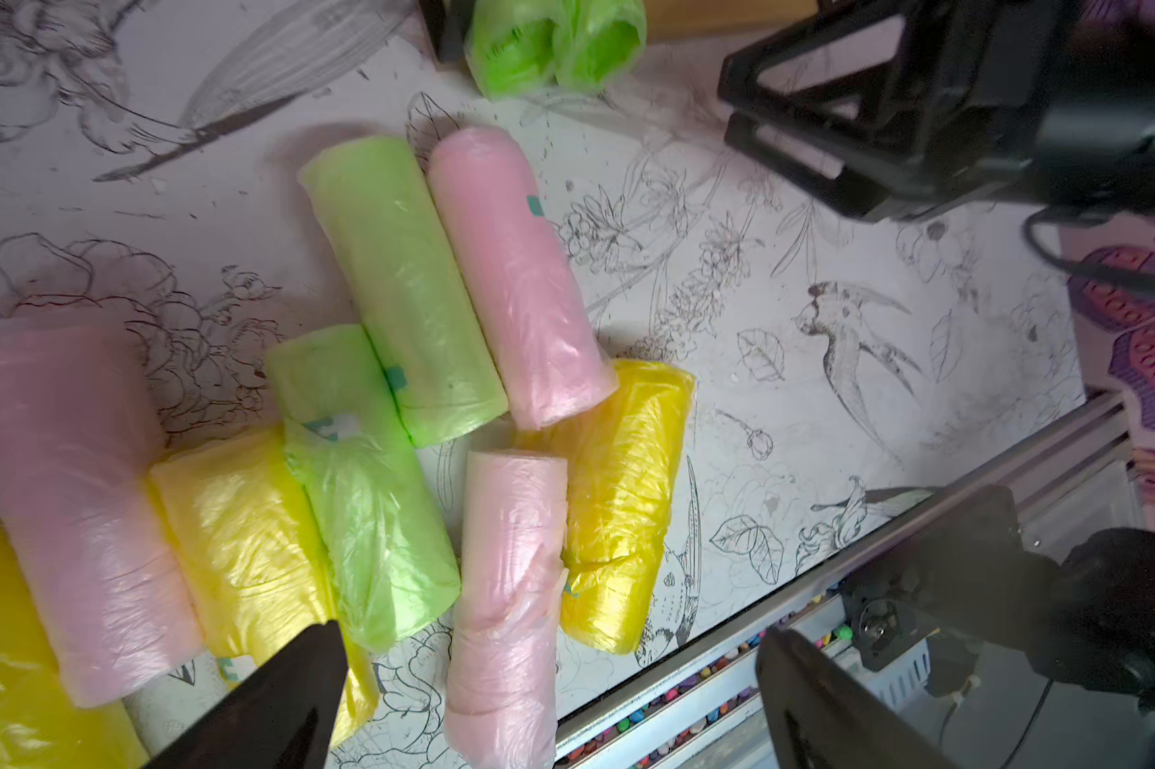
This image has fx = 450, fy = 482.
From the camera's view, can you rule out the yellow roll seen at (618,444) being to the left of the green roll seen at (362,180)? Yes
Which vertical line of a 3x3 composition grid lies closer to the green roll seen at (362,180): right or left? Left
